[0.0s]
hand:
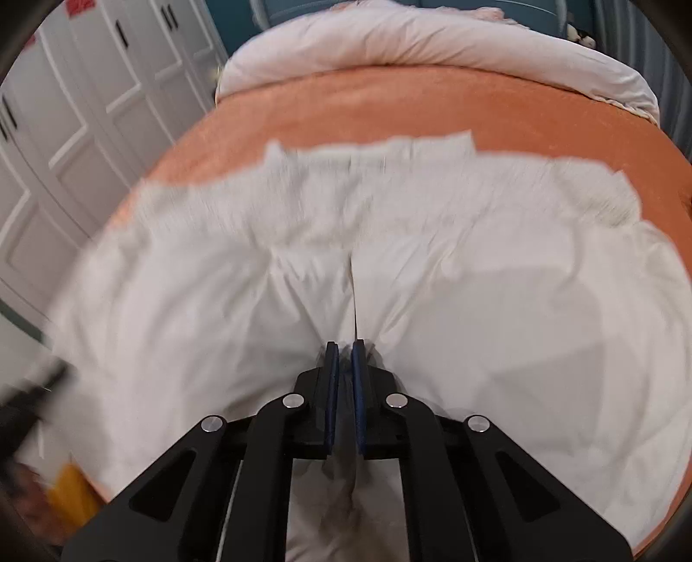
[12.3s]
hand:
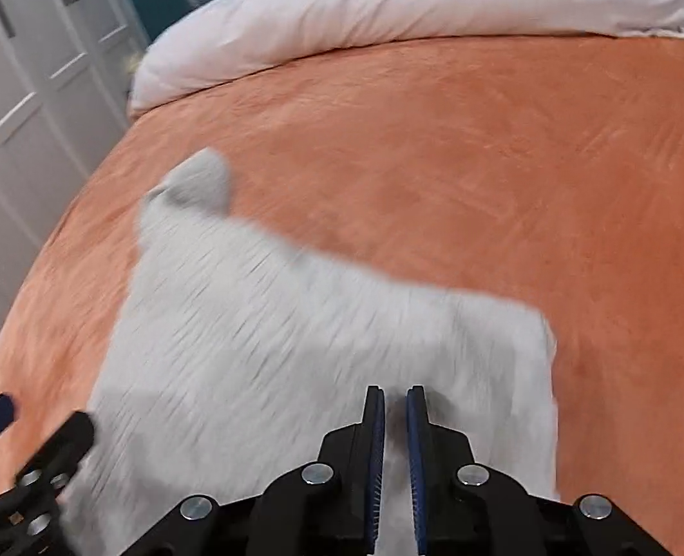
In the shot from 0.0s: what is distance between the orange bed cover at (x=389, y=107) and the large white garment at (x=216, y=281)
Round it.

approximately 42 cm

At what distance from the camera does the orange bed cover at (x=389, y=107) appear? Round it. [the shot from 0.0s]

approximately 40 cm

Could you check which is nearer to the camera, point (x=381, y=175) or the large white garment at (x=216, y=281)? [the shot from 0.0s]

the large white garment at (x=216, y=281)

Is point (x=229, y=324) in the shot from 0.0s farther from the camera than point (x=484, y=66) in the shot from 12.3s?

no

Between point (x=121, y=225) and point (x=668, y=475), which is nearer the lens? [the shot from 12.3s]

point (x=668, y=475)

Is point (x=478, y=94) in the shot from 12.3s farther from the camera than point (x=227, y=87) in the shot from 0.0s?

no

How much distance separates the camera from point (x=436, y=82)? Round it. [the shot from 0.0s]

approximately 45 cm

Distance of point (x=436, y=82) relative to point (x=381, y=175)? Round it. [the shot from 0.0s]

approximately 46 cm

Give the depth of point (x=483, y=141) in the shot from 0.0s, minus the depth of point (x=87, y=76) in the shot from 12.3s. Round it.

-108 cm

